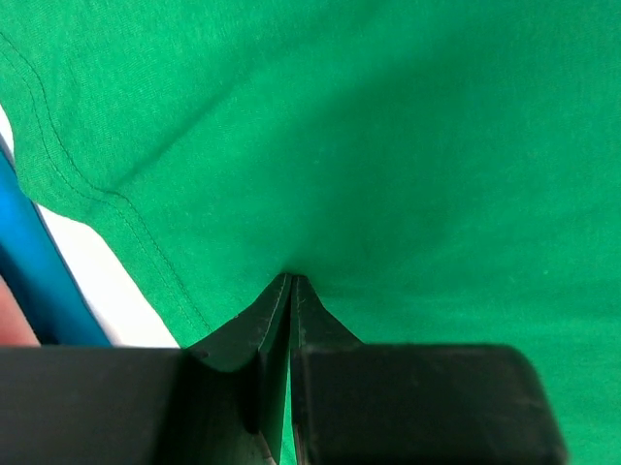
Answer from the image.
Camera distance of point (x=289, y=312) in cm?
Approx. 11.1 cm
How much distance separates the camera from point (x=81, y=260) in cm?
Approx. 16.6 cm
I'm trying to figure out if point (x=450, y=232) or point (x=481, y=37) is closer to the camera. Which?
Point (x=481, y=37)
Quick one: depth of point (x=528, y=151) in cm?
Approx. 11.3 cm
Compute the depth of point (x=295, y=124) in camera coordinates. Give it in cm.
Approx. 12.1 cm
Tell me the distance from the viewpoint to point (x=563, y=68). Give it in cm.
Approx. 9.9 cm
